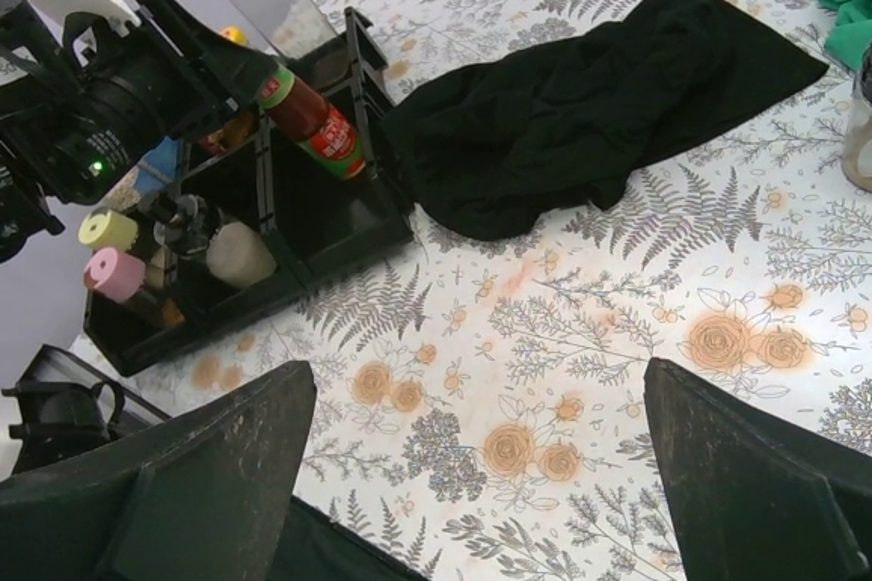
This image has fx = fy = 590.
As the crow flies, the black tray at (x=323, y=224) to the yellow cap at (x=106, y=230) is 22.0 cm.
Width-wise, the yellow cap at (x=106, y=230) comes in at 5.4 cm.
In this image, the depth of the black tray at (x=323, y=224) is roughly 63.5 cm.
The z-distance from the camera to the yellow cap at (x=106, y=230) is 60.7 cm.
